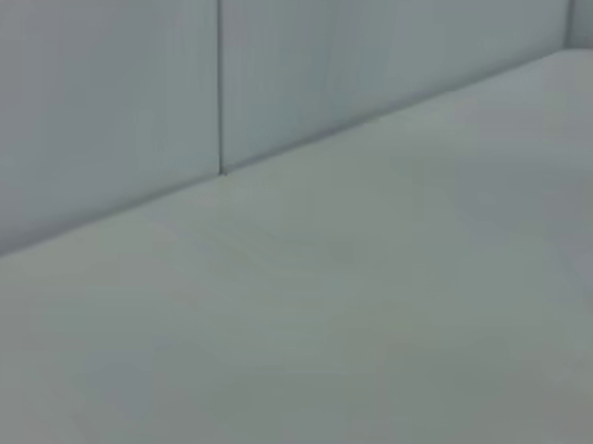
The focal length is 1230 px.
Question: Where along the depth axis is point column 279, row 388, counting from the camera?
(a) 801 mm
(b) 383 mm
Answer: b

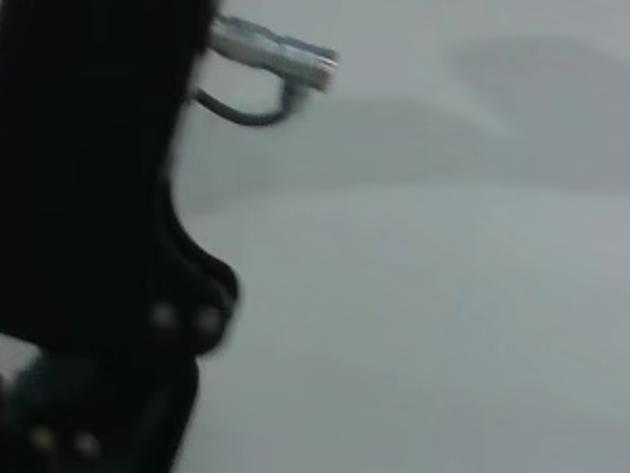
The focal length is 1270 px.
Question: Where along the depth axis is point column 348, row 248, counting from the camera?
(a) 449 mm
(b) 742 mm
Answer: a

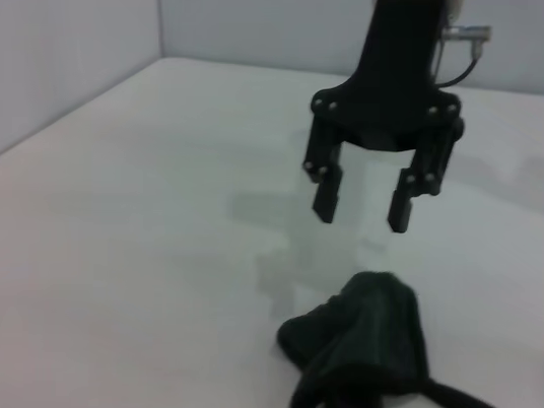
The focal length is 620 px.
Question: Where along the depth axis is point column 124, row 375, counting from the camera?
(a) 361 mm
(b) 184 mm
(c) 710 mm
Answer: a

